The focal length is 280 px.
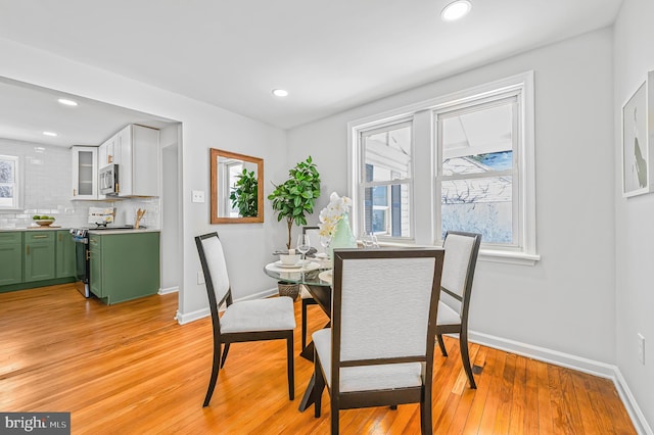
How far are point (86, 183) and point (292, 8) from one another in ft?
16.7

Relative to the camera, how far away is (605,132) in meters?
1.90

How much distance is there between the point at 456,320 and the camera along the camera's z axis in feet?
5.87

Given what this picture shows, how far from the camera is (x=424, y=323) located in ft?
3.70

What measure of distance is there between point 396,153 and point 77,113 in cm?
387

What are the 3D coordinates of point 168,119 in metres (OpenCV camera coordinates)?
(-1.66, -1.02, 2.90)

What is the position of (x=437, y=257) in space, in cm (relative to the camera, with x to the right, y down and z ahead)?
(44, 16, 109)

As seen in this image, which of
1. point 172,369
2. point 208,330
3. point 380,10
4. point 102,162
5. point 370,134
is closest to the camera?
point 380,10

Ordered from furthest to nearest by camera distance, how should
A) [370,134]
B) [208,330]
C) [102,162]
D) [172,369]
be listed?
1. [102,162]
2. [370,134]
3. [208,330]
4. [172,369]

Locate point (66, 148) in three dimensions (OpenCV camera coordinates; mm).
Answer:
(-4638, -1230, 4965)

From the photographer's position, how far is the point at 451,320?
1784 mm

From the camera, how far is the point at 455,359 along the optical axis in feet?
7.09

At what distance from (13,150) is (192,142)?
3.80 meters

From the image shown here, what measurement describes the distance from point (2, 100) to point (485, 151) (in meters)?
4.96

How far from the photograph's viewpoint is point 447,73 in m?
2.52

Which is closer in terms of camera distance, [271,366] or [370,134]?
[271,366]

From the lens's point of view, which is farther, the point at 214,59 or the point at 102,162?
the point at 102,162

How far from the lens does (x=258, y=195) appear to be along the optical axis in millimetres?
3793

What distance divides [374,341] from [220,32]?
2173 millimetres

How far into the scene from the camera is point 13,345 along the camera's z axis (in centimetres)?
243

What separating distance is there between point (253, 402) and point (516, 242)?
7.68 feet

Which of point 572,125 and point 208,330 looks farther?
point 208,330

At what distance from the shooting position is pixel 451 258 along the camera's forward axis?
205cm
